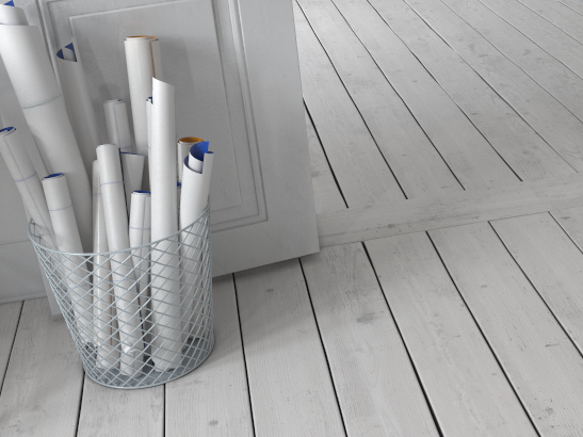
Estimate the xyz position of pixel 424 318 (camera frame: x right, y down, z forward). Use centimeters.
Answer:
(31, 23, 215)

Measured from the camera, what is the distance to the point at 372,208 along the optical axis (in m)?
2.68

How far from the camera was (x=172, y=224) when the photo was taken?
1975 millimetres

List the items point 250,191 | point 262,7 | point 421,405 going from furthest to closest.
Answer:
point 250,191, point 262,7, point 421,405

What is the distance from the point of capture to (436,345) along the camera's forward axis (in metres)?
2.05

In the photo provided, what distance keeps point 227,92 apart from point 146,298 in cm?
52

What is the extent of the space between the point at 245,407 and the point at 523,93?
1.93 m

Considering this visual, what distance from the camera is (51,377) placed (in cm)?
212

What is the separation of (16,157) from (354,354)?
811 millimetres

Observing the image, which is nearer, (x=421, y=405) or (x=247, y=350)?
(x=421, y=405)

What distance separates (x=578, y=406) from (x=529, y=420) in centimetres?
11

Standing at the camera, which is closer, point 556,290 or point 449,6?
point 556,290

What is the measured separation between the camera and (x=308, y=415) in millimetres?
1892

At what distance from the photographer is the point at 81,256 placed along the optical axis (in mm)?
1861

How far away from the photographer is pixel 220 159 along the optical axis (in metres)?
2.26

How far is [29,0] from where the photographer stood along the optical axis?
6.58ft

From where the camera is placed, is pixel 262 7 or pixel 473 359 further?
pixel 262 7

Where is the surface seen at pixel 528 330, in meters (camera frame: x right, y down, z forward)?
(0.52, 0.25, 2.06)

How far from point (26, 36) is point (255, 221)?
0.72 metres

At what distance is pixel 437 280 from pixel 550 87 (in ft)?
4.71

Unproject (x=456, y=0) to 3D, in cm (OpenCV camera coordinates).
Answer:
(83, -110, 471)

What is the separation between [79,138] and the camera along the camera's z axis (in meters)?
2.07

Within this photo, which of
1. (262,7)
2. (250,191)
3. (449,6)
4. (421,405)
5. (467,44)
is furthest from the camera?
(449,6)
